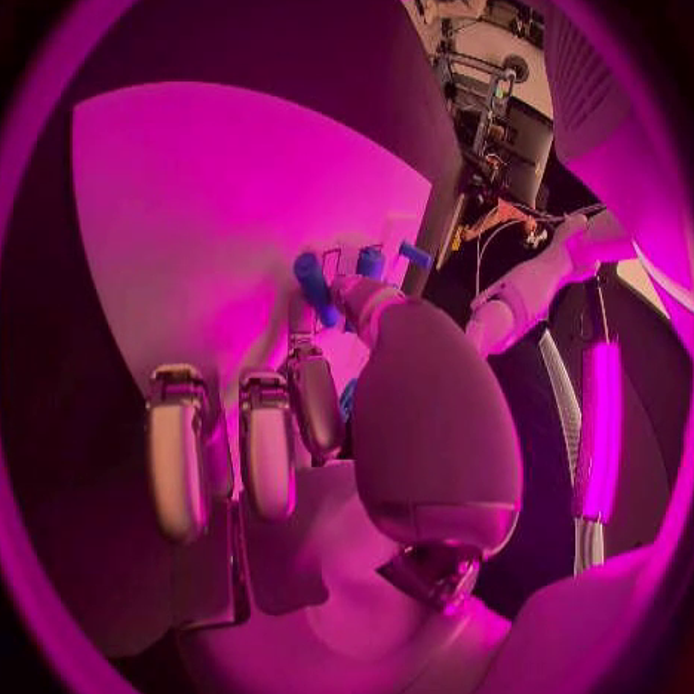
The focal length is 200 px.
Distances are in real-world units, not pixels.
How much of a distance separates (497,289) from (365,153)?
0.40 meters

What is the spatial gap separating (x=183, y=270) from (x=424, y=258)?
0.25m

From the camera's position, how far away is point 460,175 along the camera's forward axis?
18.40 inches

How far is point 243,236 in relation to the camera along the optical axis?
0.266 feet

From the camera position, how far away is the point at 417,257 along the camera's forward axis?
0.24 meters

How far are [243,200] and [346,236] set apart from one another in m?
0.09

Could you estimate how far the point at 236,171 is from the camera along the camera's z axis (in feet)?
0.21

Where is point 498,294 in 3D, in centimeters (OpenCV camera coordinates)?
(33.2, -9.1, 35.7)

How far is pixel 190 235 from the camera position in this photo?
0.06 meters

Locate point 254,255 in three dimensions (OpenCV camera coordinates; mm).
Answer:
(-47, -37, 91)

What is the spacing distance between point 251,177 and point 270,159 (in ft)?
0.04

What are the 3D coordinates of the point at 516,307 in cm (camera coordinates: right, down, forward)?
(35.6, -6.5, 32.7)

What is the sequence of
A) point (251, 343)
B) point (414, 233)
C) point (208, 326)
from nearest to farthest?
point (208, 326)
point (251, 343)
point (414, 233)

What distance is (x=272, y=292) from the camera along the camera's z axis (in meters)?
0.11

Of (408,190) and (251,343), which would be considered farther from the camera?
(408,190)

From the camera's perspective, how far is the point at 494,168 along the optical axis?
1.389 ft

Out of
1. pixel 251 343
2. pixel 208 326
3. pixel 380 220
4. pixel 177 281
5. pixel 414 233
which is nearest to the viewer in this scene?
pixel 177 281

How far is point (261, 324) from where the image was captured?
11.5 centimetres

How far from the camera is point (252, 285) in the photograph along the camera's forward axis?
0.321 ft

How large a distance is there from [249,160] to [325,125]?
5.1cm

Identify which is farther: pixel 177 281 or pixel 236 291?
pixel 236 291

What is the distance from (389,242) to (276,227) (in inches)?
6.41

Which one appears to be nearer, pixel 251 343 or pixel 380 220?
pixel 251 343
